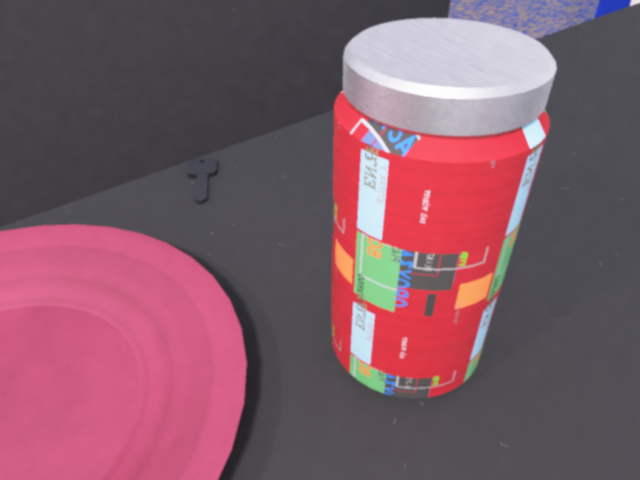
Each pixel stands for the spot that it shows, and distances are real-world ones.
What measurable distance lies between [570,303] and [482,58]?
16.6 centimetres

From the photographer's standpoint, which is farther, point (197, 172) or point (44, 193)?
point (44, 193)

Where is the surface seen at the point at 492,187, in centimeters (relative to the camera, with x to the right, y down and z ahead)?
(5.1, -1.6, 15.5)

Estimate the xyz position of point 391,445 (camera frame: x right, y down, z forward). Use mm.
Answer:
(29, 83, 210)

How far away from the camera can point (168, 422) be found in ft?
0.68

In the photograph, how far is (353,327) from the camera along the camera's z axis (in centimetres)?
21.0

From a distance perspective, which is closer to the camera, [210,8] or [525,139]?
[525,139]

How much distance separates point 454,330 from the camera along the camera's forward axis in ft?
0.64

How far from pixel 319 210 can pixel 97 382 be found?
0.17 meters

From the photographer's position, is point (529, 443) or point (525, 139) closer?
point (525, 139)

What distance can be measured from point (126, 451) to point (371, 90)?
0.538ft

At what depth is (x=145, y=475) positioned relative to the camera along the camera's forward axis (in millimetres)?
191

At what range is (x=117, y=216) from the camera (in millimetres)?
330

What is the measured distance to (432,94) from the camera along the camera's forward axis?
0.456 ft

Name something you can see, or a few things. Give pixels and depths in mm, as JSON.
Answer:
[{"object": "jar", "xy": [429, 194], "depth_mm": 155}]

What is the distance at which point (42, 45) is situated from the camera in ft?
1.95

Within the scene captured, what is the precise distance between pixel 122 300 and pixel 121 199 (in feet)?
0.35

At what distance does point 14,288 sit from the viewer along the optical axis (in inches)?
10.61
